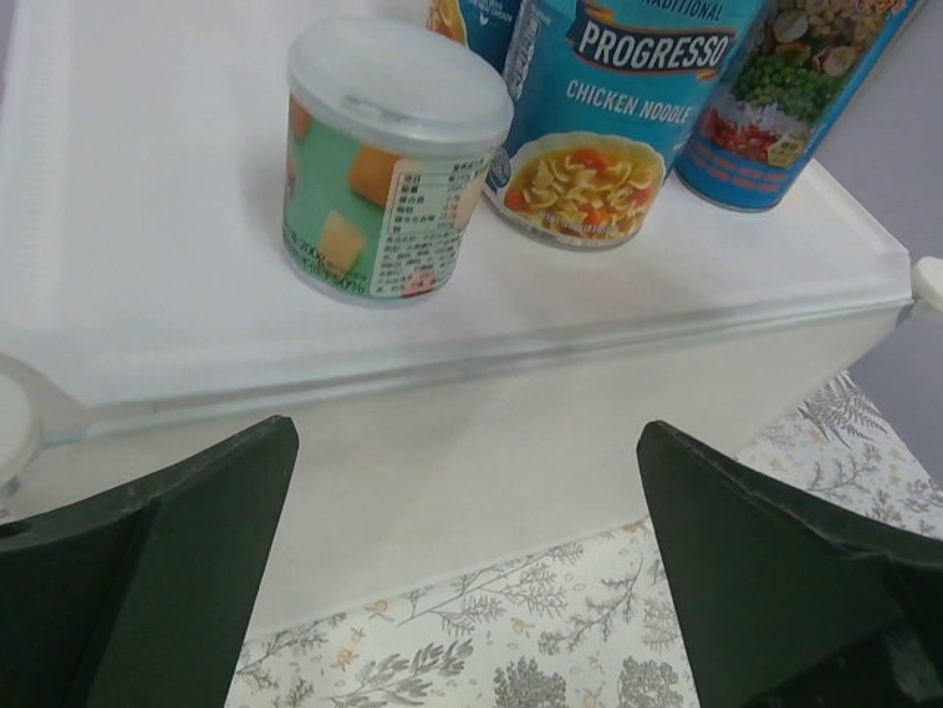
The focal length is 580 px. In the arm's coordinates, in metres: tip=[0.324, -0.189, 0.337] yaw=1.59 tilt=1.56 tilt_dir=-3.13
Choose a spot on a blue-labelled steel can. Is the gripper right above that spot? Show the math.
Blue-labelled steel can: pixel (610, 80)
Where the gripper would land: (345, 675)
Error right in the image ≈ 0.039 m
Error up in the image ≈ 0.120 m
Image right, in the arm's axes = (cos(yaw), sin(yaw)) = (cos(1.59), sin(1.59)) = (-0.019, 1.000)
Image up, in the arm's axes = (-sin(yaw), cos(yaw)) = (-1.000, -0.019)
Move = error right * image right + error up * image up = 0.039 * (-0.019, 1.000) + 0.120 * (-1.000, -0.019) = (-0.121, 0.037) m
Target = tip + move = (0.324, -0.189) + (-0.121, 0.037) = (0.203, -0.152) m
Length of the move = sqrt((-0.121)^2 + 0.037^2) = 0.127 m
Lined up (within 0.02 m)? 0.127 >= 0.02, so no
